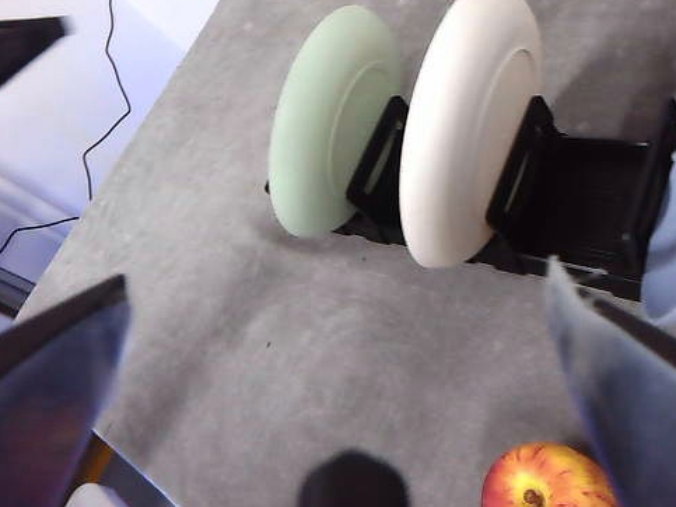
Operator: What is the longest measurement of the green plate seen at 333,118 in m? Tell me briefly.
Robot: Estimated 0.18 meters.
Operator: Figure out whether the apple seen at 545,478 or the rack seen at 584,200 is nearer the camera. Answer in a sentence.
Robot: The apple is the nearer one.
